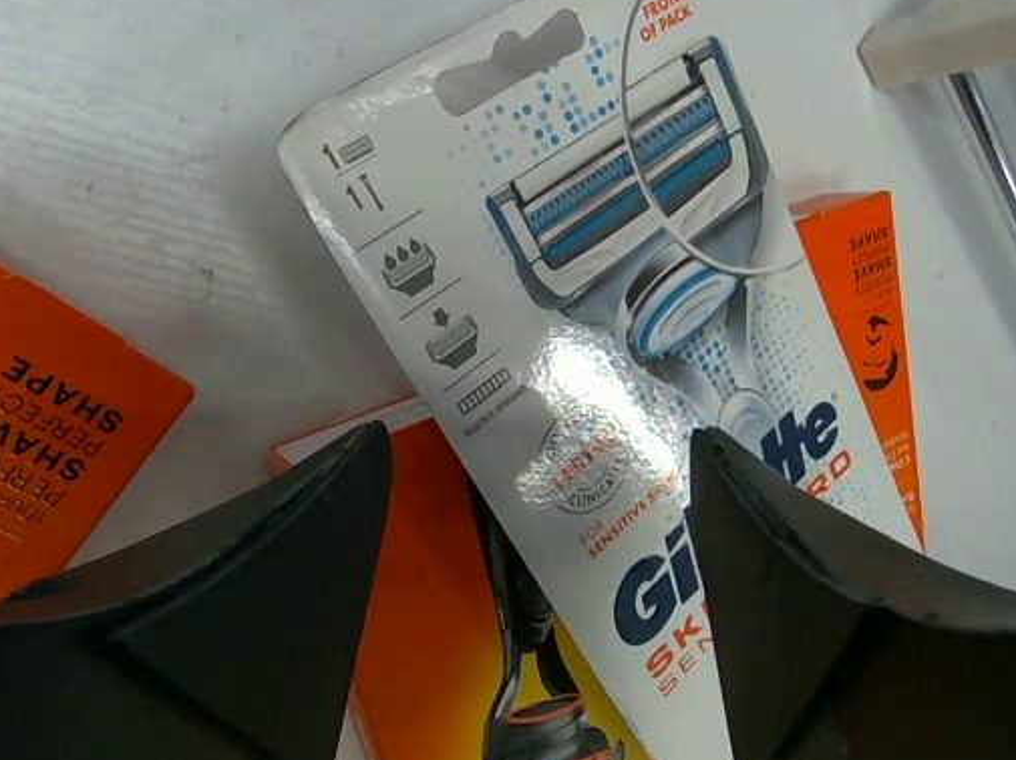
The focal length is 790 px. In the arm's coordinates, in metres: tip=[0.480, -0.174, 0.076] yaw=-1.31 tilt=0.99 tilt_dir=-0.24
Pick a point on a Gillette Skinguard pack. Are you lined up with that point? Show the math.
Gillette Skinguard pack: at (570, 328)
Where the gripper would land if it went straight down: (513, 431)
Error right in the picture ≈ 0.013 m
Error up in the picture ≈ 0.020 m
Picture right, in the arm's axes = (cos(yaw), sin(yaw)) = (cos(-1.31), sin(-1.31)) = (0.258, -0.966)
Picture up, in the arm's axes = (-sin(yaw), cos(yaw)) = (0.966, 0.258)
Move = error right × picture right + error up × picture up = 0.013 × (0.258, -0.966) + 0.020 × (0.966, 0.258) = (0.023, -0.007) m
New position = tip + move = (0.480, -0.174) + (0.023, -0.007) = (0.503, -0.181) m
Length of the move = √(0.023² + (-0.007)²) = 0.024 m
Lined up (within 0.02 m)? 0.024 ≥ 0.02, so no
